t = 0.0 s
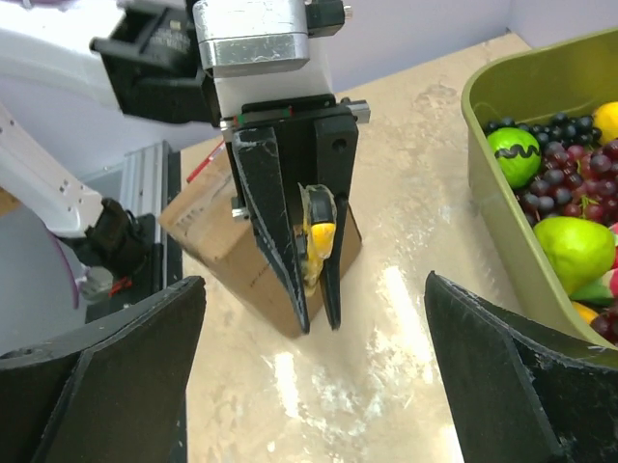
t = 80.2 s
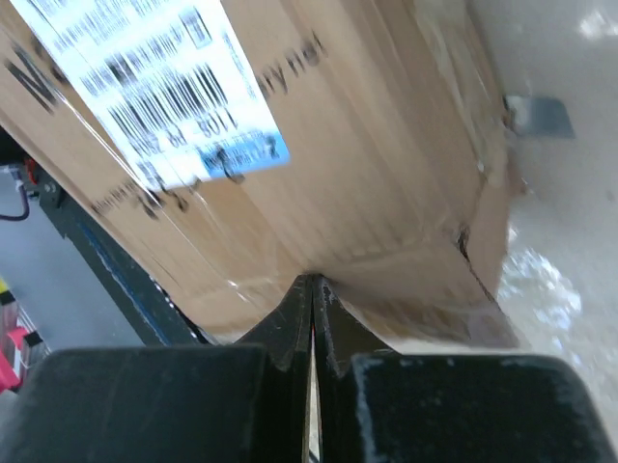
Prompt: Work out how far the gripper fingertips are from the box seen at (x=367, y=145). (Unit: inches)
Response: 2.6

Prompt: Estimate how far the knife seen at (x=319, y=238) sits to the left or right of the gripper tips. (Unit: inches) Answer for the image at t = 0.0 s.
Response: 0.1 right

